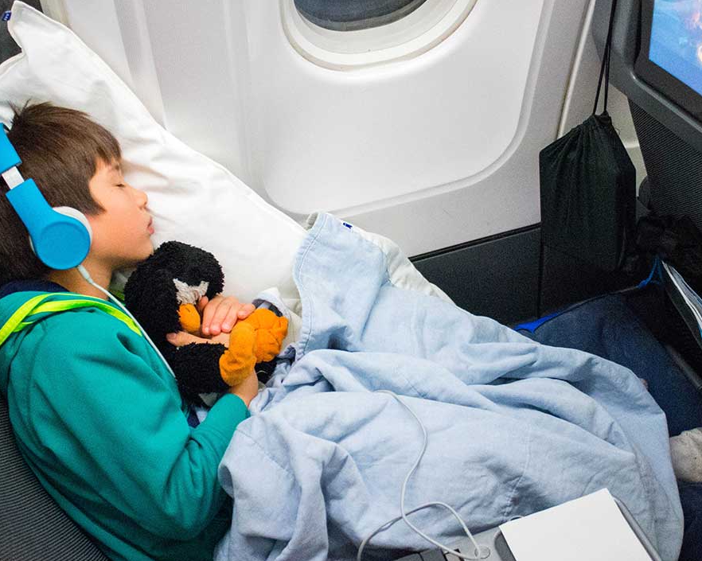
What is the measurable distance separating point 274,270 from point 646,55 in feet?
2.65

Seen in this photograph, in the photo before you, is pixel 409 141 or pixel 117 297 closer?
pixel 117 297

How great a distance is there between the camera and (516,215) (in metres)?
1.99

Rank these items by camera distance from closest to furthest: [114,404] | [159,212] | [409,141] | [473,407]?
[114,404]
[473,407]
[159,212]
[409,141]

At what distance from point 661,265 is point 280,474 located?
954mm

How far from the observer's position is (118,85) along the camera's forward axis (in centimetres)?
137

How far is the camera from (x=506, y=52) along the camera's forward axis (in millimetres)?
1710

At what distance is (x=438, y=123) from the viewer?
1774 mm

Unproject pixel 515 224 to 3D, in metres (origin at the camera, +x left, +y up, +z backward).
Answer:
(-0.46, 0.15, -2.01)

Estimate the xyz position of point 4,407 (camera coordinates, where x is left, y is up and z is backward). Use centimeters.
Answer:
(49, -18, -103)

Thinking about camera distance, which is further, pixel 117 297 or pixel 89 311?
pixel 117 297

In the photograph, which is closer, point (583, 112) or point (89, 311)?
point (89, 311)

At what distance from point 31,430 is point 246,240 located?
1.92ft

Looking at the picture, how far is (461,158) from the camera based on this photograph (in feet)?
6.10

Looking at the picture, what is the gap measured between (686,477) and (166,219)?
1.11 metres

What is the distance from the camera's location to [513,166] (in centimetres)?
191

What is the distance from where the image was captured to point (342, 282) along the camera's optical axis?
4.71 ft

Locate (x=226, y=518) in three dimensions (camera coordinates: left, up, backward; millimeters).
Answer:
(200, -381, -1157)

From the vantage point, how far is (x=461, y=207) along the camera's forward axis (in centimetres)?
193

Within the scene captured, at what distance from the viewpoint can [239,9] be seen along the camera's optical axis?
1.39 meters

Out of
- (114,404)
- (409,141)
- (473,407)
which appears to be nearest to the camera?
(114,404)

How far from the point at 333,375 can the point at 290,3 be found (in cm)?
80

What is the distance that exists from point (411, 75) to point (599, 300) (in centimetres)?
68
